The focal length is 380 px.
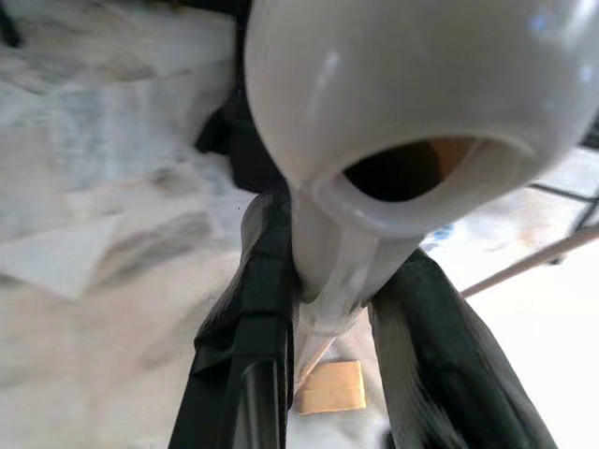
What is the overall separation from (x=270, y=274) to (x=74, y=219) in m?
0.942

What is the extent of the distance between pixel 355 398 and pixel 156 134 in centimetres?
78.2

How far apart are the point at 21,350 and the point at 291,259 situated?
935 mm

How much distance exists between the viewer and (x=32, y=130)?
0.943 meters

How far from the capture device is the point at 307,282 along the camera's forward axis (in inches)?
2.87

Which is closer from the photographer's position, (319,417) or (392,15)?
(392,15)

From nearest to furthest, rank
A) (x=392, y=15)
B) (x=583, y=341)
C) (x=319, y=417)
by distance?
(x=392, y=15)
(x=319, y=417)
(x=583, y=341)

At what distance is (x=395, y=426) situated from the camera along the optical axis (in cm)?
7.3

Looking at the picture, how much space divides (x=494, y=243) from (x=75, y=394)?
3.319 feet

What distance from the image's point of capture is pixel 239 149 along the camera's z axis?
833 mm

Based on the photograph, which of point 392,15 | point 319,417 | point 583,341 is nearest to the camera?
point 392,15

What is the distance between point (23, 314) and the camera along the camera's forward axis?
2.602 ft

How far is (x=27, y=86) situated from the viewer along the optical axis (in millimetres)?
1004

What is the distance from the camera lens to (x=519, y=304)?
91.7cm

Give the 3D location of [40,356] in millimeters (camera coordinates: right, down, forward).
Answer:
(-526, 271, 774)

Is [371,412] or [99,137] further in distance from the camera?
[99,137]

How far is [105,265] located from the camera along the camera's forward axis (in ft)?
2.740

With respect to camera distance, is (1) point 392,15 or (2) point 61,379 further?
(2) point 61,379

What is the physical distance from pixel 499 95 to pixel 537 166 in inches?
0.79

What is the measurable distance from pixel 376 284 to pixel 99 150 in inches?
40.59

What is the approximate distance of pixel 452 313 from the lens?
0.215 feet

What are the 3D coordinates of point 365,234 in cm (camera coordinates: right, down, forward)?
(1.0, 0.2, 5.9)

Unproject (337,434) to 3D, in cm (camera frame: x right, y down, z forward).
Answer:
(6.9, 40.8, 73.5)
